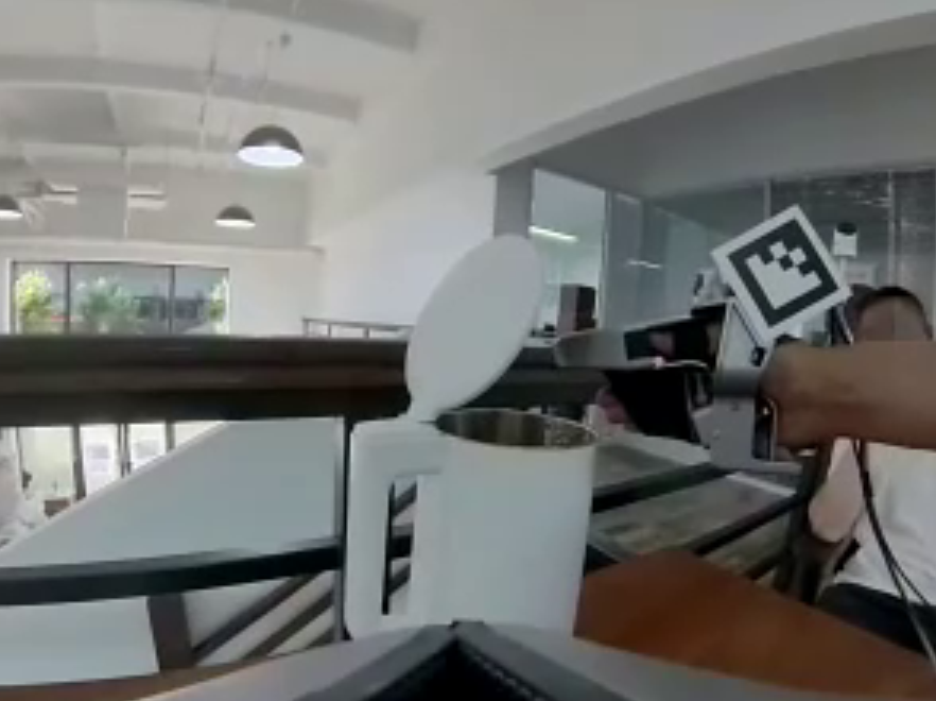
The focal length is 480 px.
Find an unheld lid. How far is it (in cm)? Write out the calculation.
Position in the image: (472, 329)
Edge pixels: (414, 415), (529, 243)
Size in pixels = √((529 - 414)² + (415 - 243)²) = 207 px
Actual size ≈ 14.0 cm
Depth = focal length · actual size / size in pixels = 480 · 14.0 / 207 = 32.5 cm
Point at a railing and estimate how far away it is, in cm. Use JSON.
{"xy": [46, 393], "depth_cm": 33.7}
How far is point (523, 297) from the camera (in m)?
0.290
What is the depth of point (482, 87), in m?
3.128
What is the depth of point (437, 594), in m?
0.333
